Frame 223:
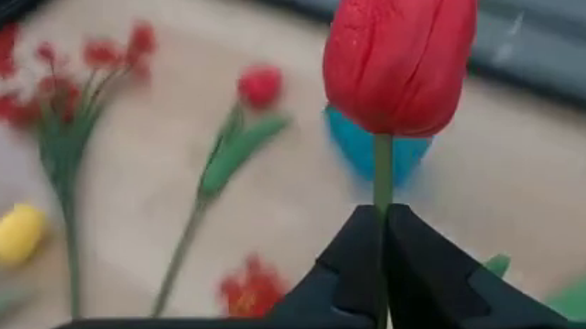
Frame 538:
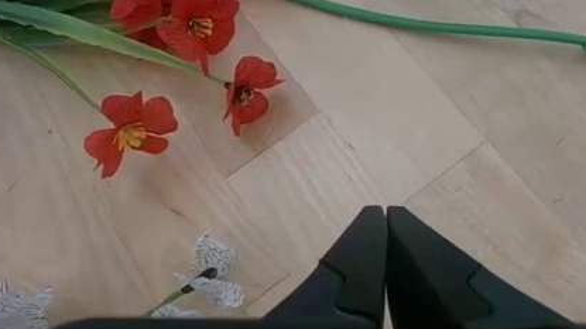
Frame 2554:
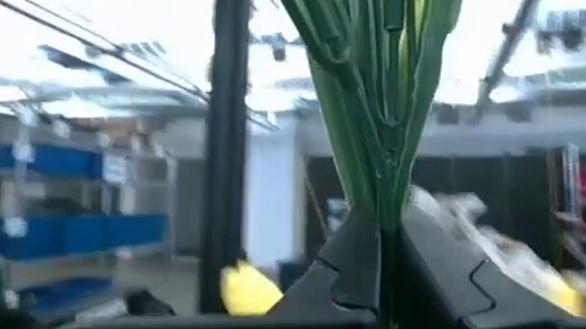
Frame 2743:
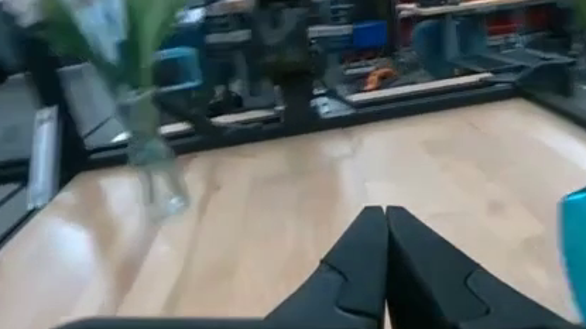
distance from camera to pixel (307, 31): 539 mm
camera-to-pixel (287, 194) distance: 547 mm
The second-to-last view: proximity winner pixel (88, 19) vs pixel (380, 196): pixel (380, 196)
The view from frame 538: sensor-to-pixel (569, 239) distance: 164 mm
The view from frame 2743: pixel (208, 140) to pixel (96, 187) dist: 171 mm
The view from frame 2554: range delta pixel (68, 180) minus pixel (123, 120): -571 mm
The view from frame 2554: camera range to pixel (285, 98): 4713 mm
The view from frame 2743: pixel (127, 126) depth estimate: 528 mm
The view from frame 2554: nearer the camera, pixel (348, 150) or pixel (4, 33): pixel (348, 150)
